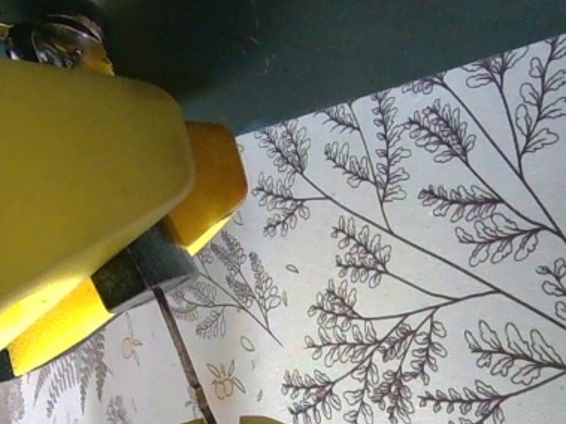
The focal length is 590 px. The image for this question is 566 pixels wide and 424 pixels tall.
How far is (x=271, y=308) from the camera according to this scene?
0.156m

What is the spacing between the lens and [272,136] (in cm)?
16.4

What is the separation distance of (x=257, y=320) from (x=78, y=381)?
13.2 centimetres

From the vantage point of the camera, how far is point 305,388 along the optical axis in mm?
143

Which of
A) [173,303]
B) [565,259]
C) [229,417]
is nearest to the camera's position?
[565,259]

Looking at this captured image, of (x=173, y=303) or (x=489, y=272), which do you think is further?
(x=173, y=303)

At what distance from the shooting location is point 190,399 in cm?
18.1

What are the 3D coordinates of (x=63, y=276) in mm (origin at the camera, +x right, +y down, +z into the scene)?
(-27, 8, 70)

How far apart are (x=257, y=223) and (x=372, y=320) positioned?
4.9 cm

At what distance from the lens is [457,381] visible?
113 millimetres

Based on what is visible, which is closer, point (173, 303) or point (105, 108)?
point (105, 108)

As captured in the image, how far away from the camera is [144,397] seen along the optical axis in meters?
0.204

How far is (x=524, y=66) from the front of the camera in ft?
0.364

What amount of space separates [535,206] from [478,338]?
0.026 m

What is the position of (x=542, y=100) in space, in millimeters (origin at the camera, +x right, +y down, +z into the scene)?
(45, -19, 107)

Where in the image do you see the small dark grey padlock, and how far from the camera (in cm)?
(132, 270), 8.0 cm

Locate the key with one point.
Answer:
(193, 378)

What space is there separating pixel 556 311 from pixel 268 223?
0.260 feet

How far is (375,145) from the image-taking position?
135 mm
